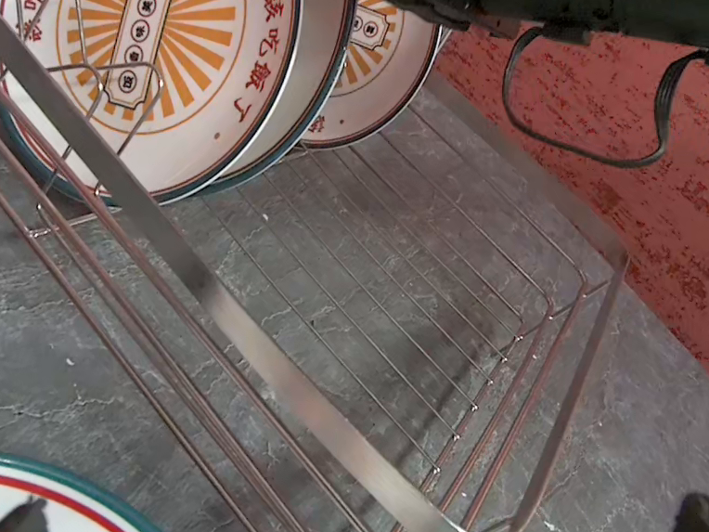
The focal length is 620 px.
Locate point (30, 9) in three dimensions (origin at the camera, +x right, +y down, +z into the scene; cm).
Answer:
(-17.7, -13.1, 32.8)

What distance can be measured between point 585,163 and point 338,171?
1.392 feet

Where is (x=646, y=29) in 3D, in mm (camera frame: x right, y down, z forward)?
(99, -76, 204)

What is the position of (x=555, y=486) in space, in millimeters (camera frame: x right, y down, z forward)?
(126, 125, 411)

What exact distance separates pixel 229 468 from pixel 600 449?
0.291m

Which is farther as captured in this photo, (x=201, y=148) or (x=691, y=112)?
(x=691, y=112)

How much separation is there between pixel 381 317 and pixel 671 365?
0.362m

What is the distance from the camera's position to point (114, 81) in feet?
1.049

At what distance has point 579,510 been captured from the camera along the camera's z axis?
0.410 m

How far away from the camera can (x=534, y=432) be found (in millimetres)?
437

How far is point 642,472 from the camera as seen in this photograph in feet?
1.563

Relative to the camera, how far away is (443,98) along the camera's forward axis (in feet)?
2.610

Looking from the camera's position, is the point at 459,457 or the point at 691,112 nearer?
the point at 459,457

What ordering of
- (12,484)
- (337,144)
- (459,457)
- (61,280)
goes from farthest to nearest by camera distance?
(337,144)
(459,457)
(61,280)
(12,484)

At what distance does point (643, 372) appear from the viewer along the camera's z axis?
1.919 ft

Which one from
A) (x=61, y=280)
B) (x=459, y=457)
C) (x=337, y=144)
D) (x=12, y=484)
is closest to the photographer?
(x=12, y=484)

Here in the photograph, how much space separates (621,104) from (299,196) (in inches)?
19.55

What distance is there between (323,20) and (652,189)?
59.9 centimetres

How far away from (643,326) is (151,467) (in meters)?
0.539

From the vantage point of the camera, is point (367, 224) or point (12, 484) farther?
point (367, 224)

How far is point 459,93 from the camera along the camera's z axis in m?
0.851

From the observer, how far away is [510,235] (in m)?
0.624

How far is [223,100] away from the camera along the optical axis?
30.2cm
